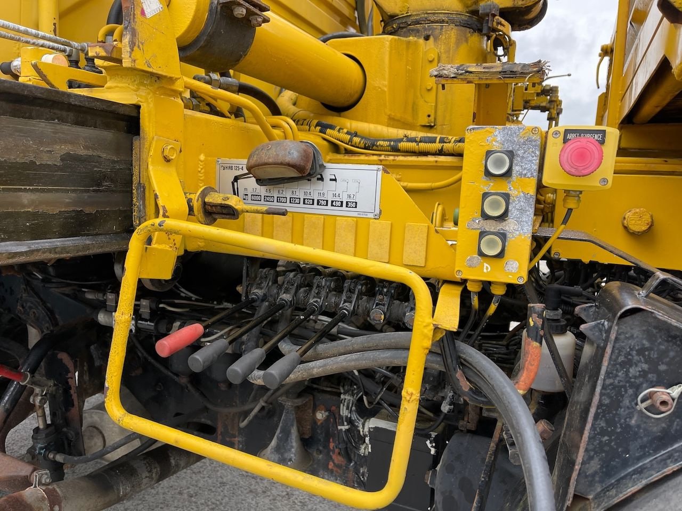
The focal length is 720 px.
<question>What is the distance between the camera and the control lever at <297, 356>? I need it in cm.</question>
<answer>103.5 cm</answer>
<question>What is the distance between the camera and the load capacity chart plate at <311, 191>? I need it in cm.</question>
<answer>120.6 cm</answer>
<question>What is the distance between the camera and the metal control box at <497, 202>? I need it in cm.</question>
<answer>106.8 cm</answer>
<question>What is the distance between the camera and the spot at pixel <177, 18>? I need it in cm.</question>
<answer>117.5 cm</answer>
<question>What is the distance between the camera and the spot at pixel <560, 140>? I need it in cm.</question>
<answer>103.5 cm</answer>
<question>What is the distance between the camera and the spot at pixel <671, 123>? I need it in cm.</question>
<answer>147.2 cm</answer>
